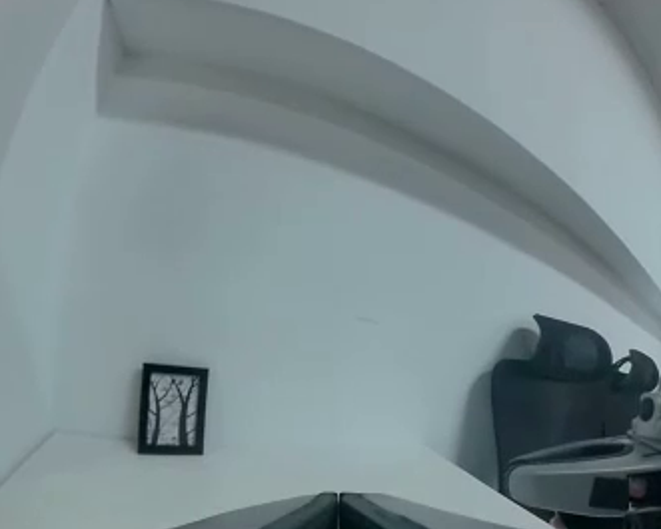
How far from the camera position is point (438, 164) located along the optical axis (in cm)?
71.4

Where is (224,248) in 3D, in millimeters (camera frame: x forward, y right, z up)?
(519, -182, 32)

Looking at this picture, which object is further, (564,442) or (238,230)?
(564,442)

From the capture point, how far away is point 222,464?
1.330ft

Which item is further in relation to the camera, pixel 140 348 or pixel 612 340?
pixel 612 340

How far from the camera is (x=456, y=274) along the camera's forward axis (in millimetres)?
703

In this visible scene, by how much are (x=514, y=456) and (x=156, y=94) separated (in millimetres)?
1118

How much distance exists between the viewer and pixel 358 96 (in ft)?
1.987

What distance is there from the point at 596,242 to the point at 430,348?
84.5cm

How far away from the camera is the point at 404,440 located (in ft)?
1.988

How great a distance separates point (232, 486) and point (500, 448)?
64.3cm

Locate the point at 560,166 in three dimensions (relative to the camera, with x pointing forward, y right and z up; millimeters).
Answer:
(664, 564, 276)

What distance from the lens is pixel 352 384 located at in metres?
0.574

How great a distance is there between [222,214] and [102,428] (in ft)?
1.407

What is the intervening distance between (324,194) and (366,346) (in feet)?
1.028

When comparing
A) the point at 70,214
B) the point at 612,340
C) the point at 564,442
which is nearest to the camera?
the point at 70,214

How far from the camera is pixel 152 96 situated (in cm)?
50.1

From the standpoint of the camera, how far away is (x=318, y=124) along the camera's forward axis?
0.610 metres

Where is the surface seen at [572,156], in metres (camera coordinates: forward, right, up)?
(0.698, 0.636, 0.327)

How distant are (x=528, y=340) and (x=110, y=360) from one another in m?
1.045

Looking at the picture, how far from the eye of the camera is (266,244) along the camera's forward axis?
54.7 cm

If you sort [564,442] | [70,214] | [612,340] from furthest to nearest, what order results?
[612,340] → [564,442] → [70,214]

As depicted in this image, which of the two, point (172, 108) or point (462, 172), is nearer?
point (172, 108)
